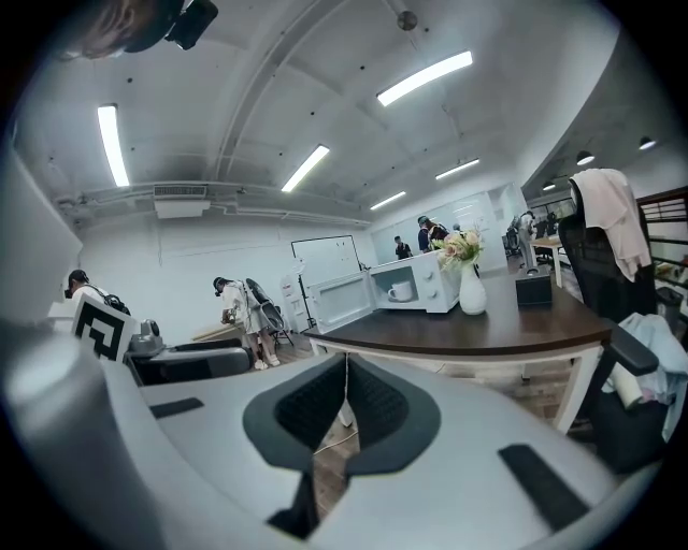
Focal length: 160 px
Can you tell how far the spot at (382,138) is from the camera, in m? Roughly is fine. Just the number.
3.1
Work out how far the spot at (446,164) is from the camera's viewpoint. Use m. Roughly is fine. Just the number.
4.2
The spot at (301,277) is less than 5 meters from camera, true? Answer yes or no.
Yes.
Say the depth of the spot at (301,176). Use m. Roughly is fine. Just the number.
2.6
